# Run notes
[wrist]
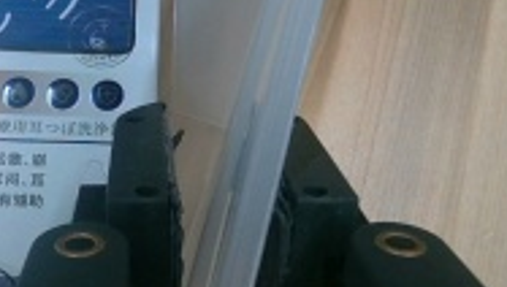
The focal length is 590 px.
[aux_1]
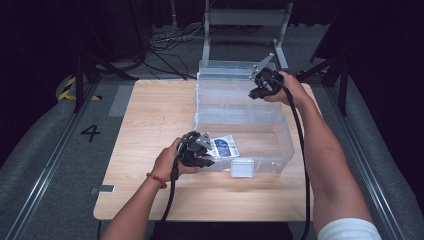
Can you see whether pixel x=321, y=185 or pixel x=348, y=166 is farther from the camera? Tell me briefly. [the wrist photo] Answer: Pixel x=348, y=166, it's more distant.
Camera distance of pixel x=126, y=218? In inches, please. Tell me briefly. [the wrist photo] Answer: That's 3.1 in.
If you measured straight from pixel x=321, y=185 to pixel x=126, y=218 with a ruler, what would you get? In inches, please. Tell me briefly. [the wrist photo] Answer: Best guess: 1.1 in.
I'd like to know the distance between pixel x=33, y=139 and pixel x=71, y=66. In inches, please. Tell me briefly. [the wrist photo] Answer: Approximately 0.8 in.
